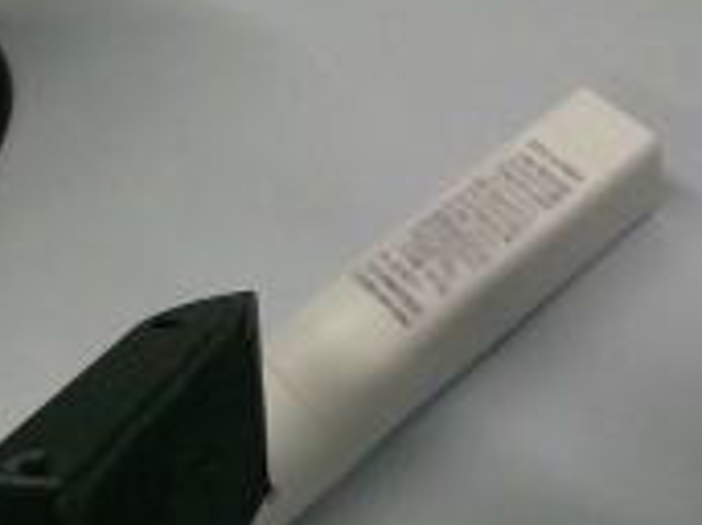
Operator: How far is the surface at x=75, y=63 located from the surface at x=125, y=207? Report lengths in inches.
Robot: 1.7 inches.
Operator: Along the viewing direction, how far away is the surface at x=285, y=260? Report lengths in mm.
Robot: 168 millimetres.
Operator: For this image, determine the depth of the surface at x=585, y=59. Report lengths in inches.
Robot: 7.0 inches.
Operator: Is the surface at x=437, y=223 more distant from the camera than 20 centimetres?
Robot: Nope.
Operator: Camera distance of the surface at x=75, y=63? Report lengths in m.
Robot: 0.207 metres.
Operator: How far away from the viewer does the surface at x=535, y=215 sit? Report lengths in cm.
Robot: 13.5 centimetres.
